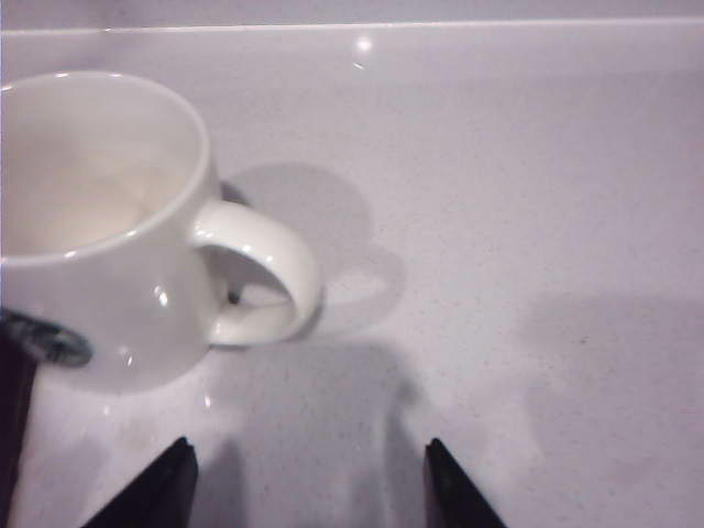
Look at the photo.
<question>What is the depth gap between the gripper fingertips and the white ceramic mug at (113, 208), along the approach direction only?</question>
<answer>11.6 centimeters.</answer>
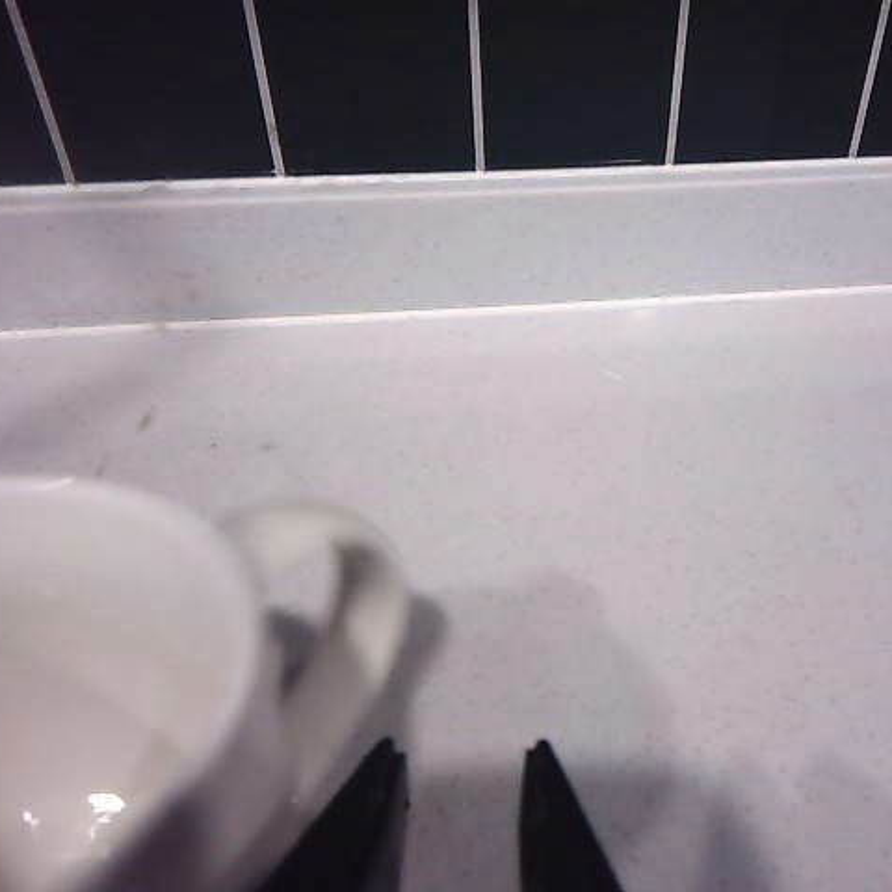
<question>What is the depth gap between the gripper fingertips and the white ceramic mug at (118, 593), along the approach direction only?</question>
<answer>2.9 centimeters.</answer>
